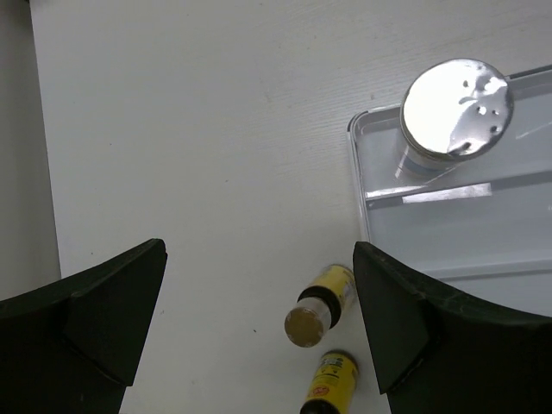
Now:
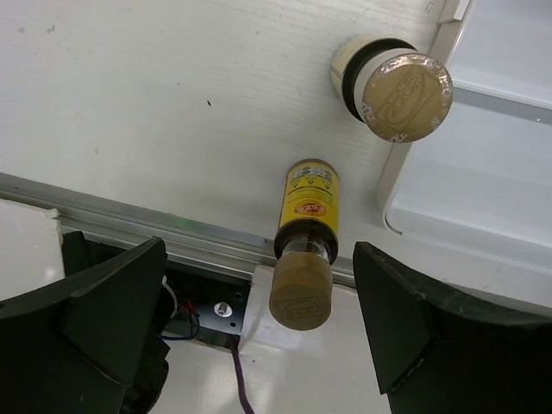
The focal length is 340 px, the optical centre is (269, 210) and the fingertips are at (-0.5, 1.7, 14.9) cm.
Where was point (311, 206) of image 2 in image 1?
[318, 389]
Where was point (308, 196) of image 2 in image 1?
[319, 382]
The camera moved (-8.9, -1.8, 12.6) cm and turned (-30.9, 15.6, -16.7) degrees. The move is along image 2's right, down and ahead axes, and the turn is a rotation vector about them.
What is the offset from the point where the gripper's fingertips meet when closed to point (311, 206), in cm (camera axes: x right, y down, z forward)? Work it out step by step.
Match in image 1: (318, 389)
Lens distortion: small
With the camera's turn undone = (318, 389) rotated by (30.9, -15.6, 16.7) degrees = (201, 186)
Disparity in x = 201 - 311 = -110 px
Pixels from centre = 201 - 269 = -68 px
Depth = (focal length × move right - pixels from centre × move ahead) / disparity = (340 × (-8.9) - (-68) × 12.6) / (-110) = (-3026 - (-856.8)) / (-110) = -2169.2 / (-110) = 19.7 cm
Right of the camera = (x - centre x) × depth / focal length = (311 - 269) × 19.7 / 340 = 2.4 cm
Down from the camera = (y - centre y) × depth / focal length = (206 - 210) × 19.7 / 340 = -0.2 cm
From the fingertips = (right, down, depth) - fingertips = (2.4, -0.2, 19.7) - (-0.5, 1.7, 14.9) = (2.9, -1.9, 4.8) cm
Would the fingertips close on that exact spot? no
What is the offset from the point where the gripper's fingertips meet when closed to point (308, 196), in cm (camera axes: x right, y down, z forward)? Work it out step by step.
Match in image 1: (319, 382)
Lens distortion: small
With the camera's turn undone = (319, 382) rotated by (30.9, -15.6, 16.7) degrees = (203, 181)
Disparity in x = 203 - 308 = -105 px
Pixels from centre = 203 - 269 = -66 px
Depth = (focal length × move right - pixels from centre × move ahead) / disparity = (340 × (-8.9) - (-66) × 12.6) / (-105) = (-3026 - (-831.6)) / (-105) = -2194.4 / (-105) = 20.9 cm
Right of the camera = (x - centre x) × depth / focal length = (308 - 269) × 20.9 / 340 = 2.4 cm
Down from the camera = (y - centre y) × depth / focal length = (196 - 210) × 20.9 / 340 = -0.9 cm
From the fingertips = (right, down, depth) - fingertips = (2.4, -0.9, 20.9) - (-0.5, 1.7, 14.9) = (2.9, -2.6, 6.0) cm
Would the fingertips close on that exact spot? no
